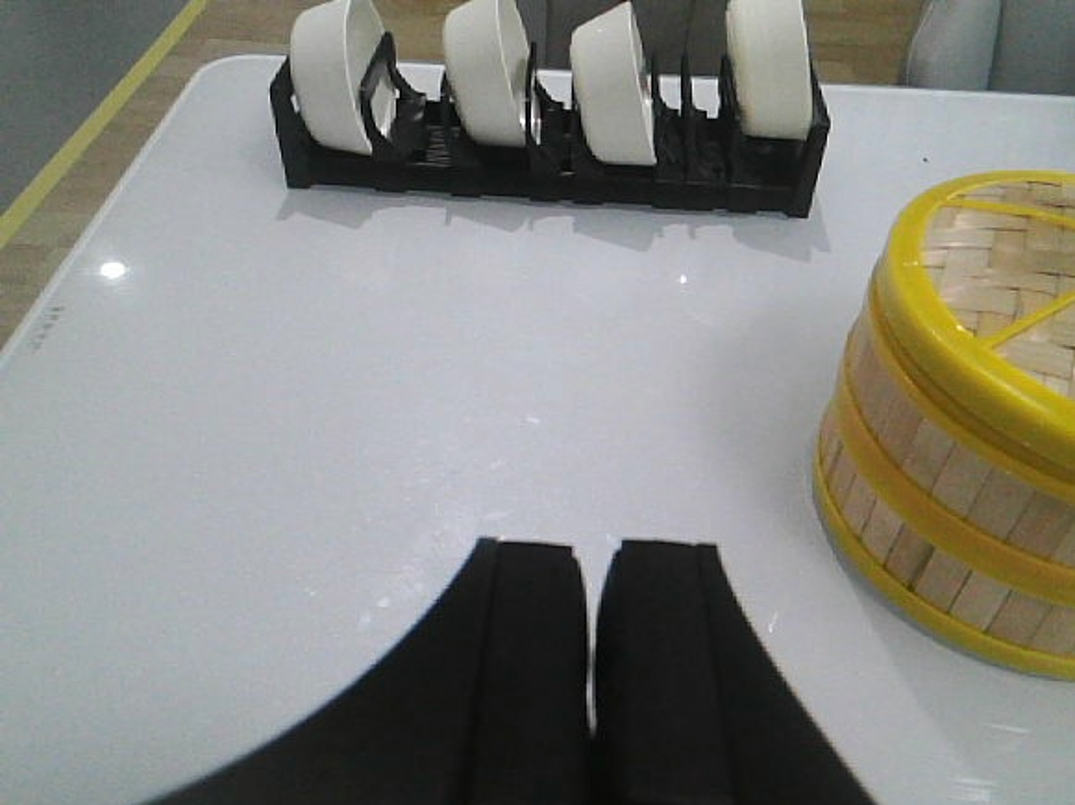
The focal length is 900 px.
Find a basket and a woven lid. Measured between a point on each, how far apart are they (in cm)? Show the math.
Basket: pixel (1001, 461), depth ~ 36.5 cm
Woven lid: pixel (1029, 287), depth ~ 38.7 cm
Offset in the image plane ~ 7.5 cm
Depth offset = 38.7 - 36.5 = 2.2 cm
Total distance = sqrt(offset in the image plane**2 + depth offset**2) = sqrt(7.5**2 + 2.2**2) = 7.8 cm
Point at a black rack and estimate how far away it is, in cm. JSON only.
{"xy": [713, 167], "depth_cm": 70.1}
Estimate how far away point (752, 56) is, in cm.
62.9
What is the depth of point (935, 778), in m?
0.394
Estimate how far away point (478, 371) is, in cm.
56.2
